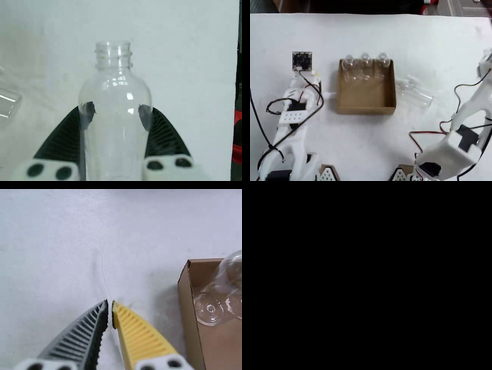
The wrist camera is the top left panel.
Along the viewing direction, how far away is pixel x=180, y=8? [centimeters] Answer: Approx. 30.8cm.
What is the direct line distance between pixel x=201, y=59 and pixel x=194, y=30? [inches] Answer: Approx. 2.1in.
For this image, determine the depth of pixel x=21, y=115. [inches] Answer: Approx. 9.9in.
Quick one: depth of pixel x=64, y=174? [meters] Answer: Approx. 0.073m.
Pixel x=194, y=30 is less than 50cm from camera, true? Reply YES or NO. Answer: YES.
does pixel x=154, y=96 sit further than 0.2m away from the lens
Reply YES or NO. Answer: YES.
